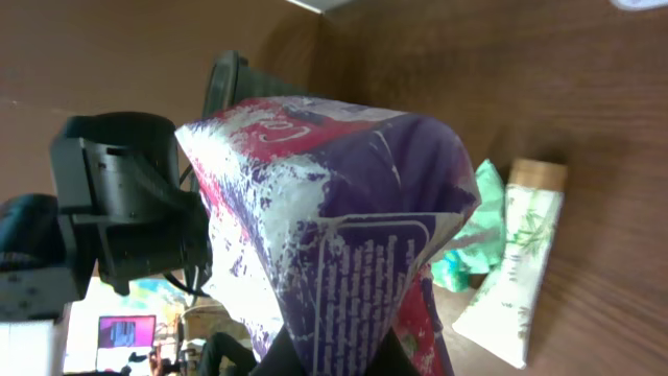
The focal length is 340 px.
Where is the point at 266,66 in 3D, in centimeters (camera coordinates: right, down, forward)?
(-17.7, -33.2, 93.3)

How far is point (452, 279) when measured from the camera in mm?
405

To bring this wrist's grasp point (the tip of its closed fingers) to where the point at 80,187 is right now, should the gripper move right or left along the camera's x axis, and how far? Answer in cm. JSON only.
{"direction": "left", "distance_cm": 15.8}

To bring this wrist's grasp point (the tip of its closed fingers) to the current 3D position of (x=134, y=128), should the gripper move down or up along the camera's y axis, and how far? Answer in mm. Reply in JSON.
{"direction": "up", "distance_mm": 73}

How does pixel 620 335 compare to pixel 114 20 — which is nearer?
pixel 620 335

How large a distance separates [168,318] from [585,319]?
2626 millimetres

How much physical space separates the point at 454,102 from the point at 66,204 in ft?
1.491

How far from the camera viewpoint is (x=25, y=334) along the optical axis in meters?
0.239

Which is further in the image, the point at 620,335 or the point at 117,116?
the point at 620,335

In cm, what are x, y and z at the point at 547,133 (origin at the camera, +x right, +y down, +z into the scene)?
(23.2, -5.7, 36.0)

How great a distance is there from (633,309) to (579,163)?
0.135 meters

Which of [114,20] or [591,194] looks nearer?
[591,194]

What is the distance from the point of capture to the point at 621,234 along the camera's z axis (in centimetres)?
29.3

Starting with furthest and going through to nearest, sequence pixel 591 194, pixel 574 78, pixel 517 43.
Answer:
pixel 517 43
pixel 574 78
pixel 591 194

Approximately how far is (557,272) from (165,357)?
2373 mm

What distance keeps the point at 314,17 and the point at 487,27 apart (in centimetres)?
62.4

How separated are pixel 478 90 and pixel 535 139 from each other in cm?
11.2

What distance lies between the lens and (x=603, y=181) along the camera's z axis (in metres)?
0.310

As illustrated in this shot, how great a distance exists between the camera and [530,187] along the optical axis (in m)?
0.323

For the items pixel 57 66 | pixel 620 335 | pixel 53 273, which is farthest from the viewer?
pixel 57 66

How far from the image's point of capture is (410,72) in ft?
1.892

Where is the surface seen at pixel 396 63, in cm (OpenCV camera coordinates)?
(11.9, -22.5, 61.7)

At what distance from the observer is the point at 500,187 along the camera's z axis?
14.08 inches

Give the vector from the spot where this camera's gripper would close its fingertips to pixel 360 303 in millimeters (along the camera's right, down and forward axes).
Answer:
(6, -13, -31)

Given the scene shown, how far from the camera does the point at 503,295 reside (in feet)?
1.120

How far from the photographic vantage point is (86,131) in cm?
20.8

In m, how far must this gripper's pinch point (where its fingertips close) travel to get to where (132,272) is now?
0.211
